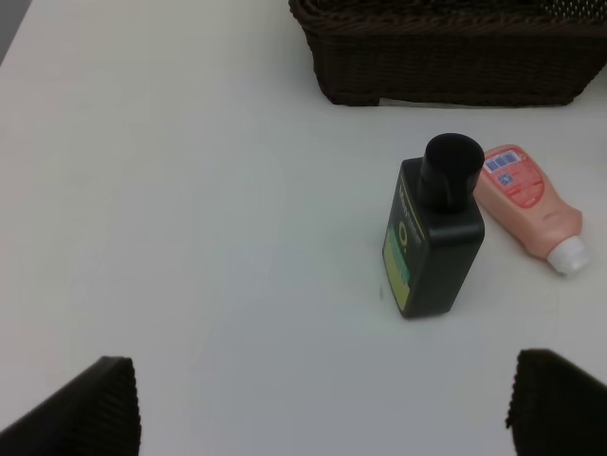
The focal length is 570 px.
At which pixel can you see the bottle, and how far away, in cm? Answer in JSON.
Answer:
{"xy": [434, 237], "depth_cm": 32.9}

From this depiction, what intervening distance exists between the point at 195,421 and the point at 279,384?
0.185 ft

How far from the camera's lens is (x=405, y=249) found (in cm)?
37.0

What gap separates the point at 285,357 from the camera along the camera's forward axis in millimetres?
386

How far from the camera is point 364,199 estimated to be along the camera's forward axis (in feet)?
1.541

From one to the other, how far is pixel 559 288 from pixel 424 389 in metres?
0.134

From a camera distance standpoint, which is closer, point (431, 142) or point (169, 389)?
point (431, 142)

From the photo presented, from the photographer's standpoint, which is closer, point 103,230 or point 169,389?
point 169,389

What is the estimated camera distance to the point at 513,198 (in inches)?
17.14

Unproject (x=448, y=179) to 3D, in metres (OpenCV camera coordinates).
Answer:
(0.076, -0.028, 0.312)

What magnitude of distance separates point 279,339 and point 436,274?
117 millimetres

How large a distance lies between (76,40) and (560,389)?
591 mm

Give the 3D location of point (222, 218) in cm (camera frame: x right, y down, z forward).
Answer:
(-6.8, -0.9, 45.3)

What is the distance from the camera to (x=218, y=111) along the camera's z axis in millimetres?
524

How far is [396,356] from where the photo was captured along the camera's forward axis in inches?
15.30

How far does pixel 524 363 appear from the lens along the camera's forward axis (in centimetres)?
11.5

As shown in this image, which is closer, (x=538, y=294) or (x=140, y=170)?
(x=538, y=294)

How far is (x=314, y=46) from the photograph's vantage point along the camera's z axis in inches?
19.24
